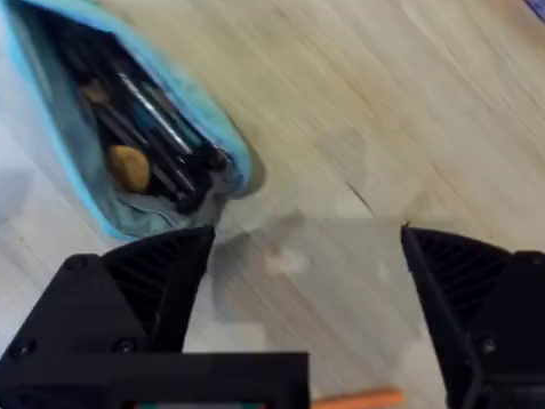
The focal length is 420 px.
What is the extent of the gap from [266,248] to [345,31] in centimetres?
19.9

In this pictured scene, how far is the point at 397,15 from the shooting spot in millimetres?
355

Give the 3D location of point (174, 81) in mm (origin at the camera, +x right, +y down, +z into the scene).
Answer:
(-69, -87, 300)

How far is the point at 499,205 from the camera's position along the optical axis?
1.136 feet

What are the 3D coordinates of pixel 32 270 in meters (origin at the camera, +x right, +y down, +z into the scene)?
(-0.195, 0.054, 0.358)

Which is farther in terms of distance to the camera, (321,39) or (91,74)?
(321,39)

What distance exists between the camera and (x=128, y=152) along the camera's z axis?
1.059ft

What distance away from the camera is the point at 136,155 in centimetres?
32.2

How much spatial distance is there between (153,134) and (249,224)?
0.341 feet

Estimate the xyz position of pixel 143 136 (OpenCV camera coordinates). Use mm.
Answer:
(-96, -51, 321)

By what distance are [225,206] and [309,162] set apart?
0.08 meters

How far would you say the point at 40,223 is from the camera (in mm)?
359

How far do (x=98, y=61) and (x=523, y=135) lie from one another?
0.35m

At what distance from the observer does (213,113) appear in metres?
0.30

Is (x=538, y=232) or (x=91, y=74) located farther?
(x=538, y=232)

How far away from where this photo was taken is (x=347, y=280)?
34.9 centimetres

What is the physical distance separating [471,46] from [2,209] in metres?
0.42

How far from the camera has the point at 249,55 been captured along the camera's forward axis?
35.8 centimetres

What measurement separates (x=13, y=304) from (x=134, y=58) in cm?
22.2

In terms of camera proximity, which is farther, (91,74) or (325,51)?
(325,51)

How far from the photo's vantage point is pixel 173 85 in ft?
0.99
